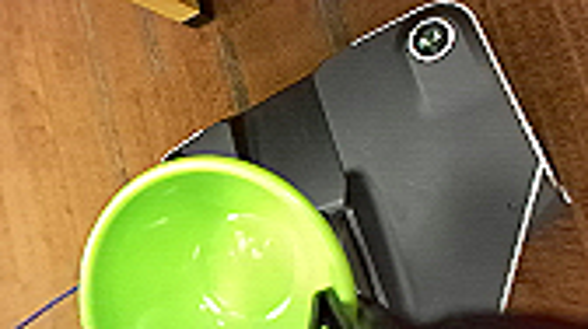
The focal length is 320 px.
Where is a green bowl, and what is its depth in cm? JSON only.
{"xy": [211, 253], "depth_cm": 16.8}
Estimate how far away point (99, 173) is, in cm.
126.0
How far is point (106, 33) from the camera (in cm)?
118.8
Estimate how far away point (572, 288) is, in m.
0.571
